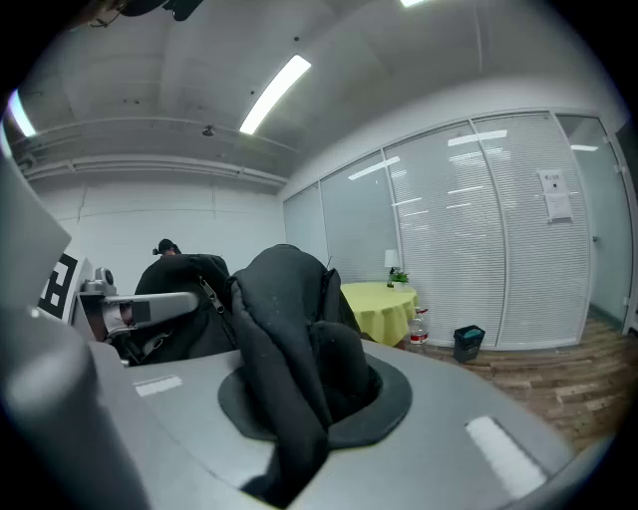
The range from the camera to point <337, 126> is 2.07 meters.
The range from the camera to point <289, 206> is 3.08 meters.
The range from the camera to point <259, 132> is 2.28 meters.
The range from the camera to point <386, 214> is 1.74 meters.
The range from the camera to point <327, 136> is 2.24 meters.
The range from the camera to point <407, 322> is 0.99 meters.
